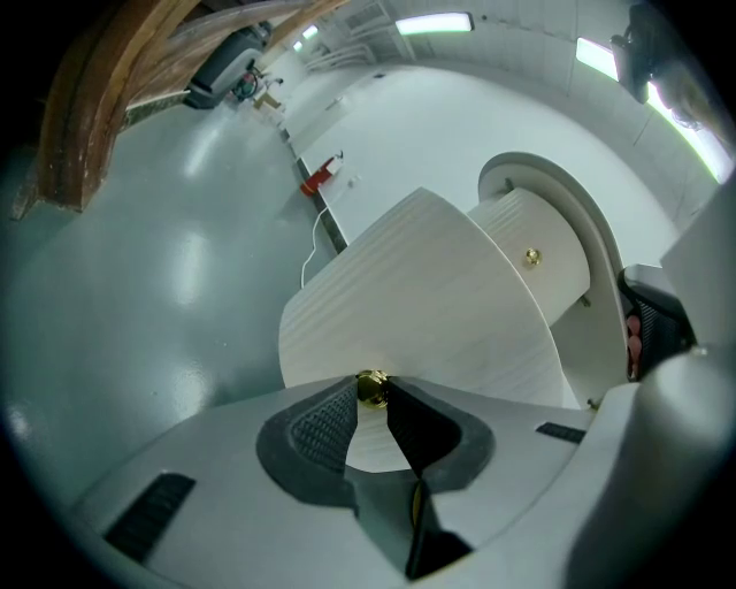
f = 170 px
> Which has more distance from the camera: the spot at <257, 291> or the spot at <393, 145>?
the spot at <393, 145>
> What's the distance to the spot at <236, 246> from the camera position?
about 0.491 meters
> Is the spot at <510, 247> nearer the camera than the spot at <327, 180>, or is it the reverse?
the spot at <510, 247>
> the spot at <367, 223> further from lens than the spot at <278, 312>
yes
